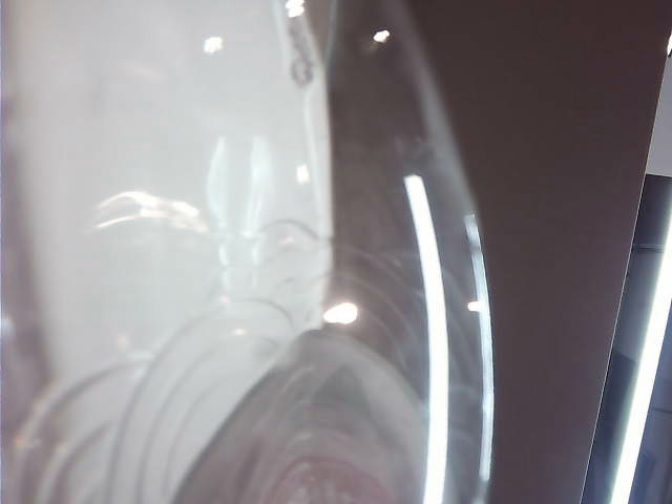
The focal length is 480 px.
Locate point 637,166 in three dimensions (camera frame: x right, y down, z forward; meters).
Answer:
(0.280, -0.080, 0.455)

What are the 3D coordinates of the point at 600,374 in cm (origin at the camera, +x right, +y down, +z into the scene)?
(25.0, 12.0, 46.5)

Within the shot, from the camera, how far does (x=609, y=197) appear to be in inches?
17.95

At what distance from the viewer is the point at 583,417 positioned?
468mm

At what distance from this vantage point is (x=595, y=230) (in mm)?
456

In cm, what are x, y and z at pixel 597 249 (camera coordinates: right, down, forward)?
(24.4, -0.1, 45.7)

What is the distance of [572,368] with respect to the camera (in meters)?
0.465

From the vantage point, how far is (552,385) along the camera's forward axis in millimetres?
466

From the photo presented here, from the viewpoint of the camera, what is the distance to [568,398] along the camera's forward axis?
0.467m

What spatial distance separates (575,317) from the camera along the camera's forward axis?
46.1 cm

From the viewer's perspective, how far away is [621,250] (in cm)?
45.9

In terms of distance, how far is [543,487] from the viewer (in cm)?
47.4
